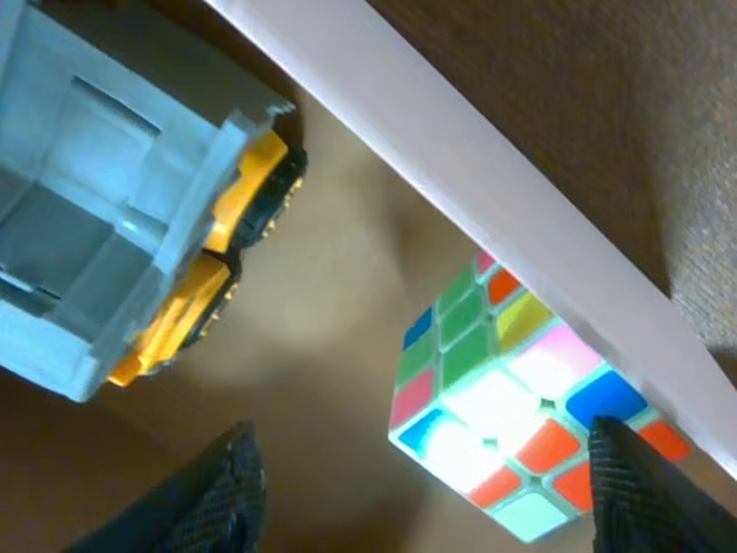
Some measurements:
How far back from the lens is the cube? 13.0 cm
hmm, the cube... left of my hand or right? right
